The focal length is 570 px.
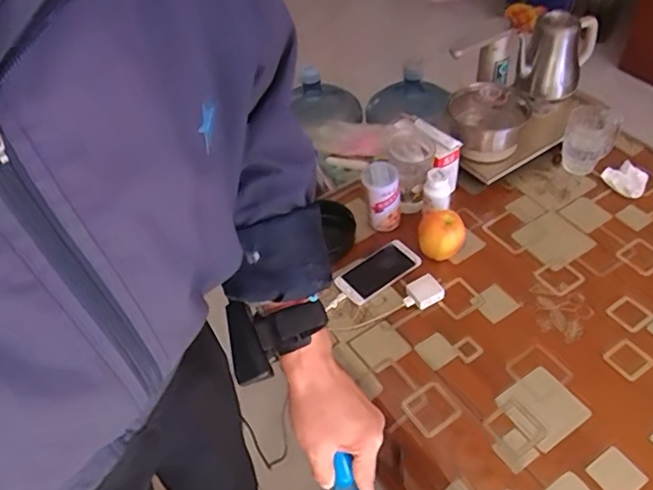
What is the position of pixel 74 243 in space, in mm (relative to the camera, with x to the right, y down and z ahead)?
(-104, -1, 241)

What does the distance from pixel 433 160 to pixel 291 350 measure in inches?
25.29

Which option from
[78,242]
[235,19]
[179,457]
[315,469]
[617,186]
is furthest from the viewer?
[617,186]

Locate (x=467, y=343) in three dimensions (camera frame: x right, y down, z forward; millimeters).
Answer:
(223, 156, 889)

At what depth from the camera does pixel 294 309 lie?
0.45 meters

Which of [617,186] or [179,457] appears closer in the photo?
[179,457]

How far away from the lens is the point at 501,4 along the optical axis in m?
2.42

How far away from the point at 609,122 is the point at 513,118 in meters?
0.17

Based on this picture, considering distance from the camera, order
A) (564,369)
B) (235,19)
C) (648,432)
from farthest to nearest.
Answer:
(564,369), (648,432), (235,19)

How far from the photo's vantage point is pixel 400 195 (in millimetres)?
1057

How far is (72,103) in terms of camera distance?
0.701 feet

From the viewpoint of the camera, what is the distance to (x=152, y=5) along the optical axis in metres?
0.23

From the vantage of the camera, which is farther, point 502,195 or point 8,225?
point 502,195

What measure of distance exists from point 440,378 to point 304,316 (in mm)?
460

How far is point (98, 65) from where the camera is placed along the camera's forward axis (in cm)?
21.3

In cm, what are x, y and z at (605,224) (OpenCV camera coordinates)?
(50.0, -3.7, 99.6)

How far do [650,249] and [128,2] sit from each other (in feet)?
3.20

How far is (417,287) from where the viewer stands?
954 millimetres

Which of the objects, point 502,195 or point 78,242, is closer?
point 78,242

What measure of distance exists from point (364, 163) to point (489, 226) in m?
0.44

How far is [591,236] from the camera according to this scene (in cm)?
98.9

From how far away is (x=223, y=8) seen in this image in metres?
0.27

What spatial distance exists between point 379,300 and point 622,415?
397mm
